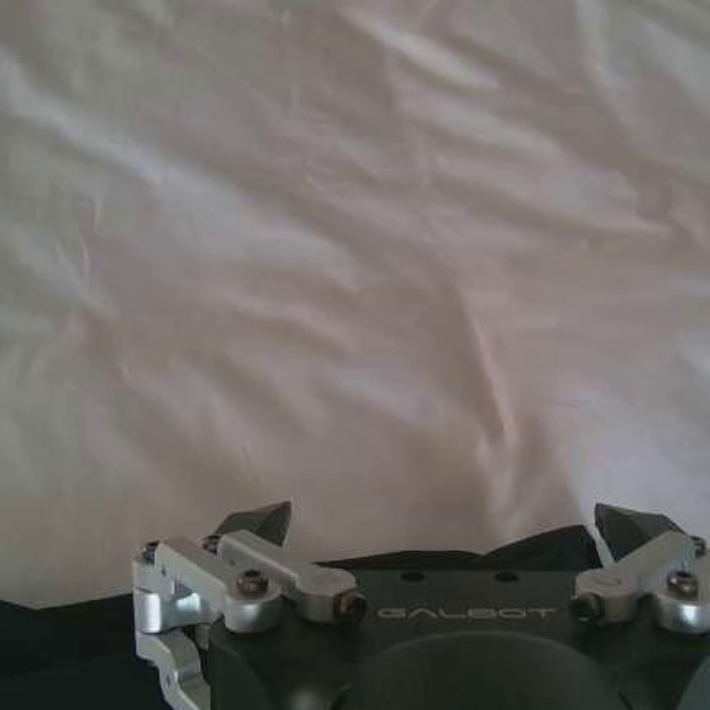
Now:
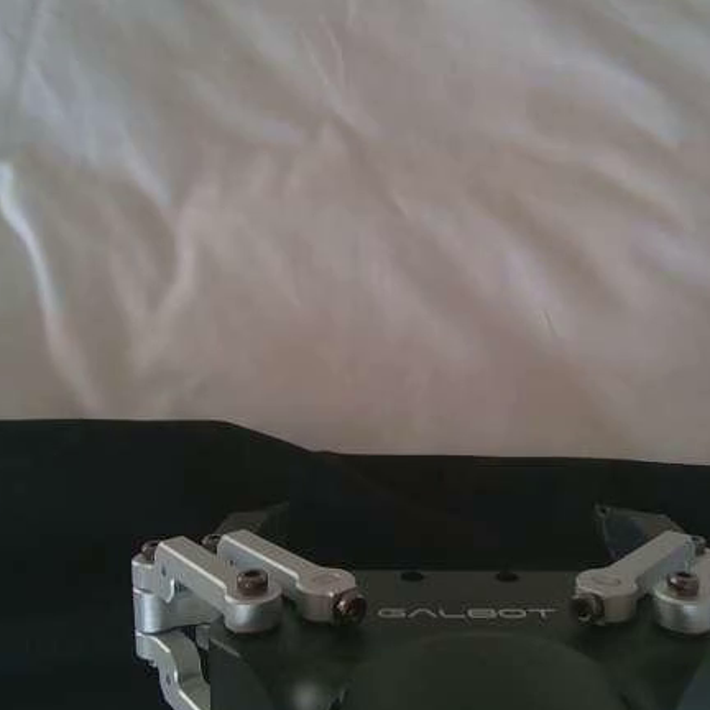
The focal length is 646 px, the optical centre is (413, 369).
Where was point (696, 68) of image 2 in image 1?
[373, 226]
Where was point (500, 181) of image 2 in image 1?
[212, 341]
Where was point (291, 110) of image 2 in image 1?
[43, 305]
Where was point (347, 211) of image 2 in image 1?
[82, 385]
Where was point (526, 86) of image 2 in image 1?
[239, 258]
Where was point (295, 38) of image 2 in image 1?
[49, 244]
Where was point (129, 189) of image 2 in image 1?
out of view
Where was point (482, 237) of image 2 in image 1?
[194, 391]
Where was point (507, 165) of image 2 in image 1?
[219, 326]
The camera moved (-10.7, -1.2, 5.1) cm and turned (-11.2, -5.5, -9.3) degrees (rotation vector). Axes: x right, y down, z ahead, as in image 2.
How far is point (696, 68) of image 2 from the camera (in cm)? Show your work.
Same point in image 1: (373, 226)
Lens distortion: small
Without the rotation = (373, 226) rotated by (11.2, 5.5, 9.3) degrees = (470, 86)
Disparity in x = 470 − 696 = -226 px
Pixels from centre = 470 − 413 = 57 px
Depth = (focal length × move right − pixels from centre × move ahead) ÷ disparity = (646 × (-10.7) − 57 × 5.1) ÷ (-226) = (-6912.2 − 290.7) ÷ (-226) = -7202.9 ÷ (-226) = 31.9 cm
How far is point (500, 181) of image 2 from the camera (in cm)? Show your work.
Same point in image 1: (212, 341)
Lens distortion: small
Without the rotation = (212, 341) rotated by (11.2, 5.5, 9.3) degrees = (290, 187)
Disparity in x = 290 − 500 = -210 px
Pixels from centre = 290 − 413 = -123 px
Depth = (focal length × move right − pixels from centre × move ahead) ÷ disparity = (646 × (-10.7) − (-123) × 5.1) ÷ (-210) = (-6912.2 − (-627.3)) ÷ (-210) = -6284.9 ÷ (-210) = 29.9 cm
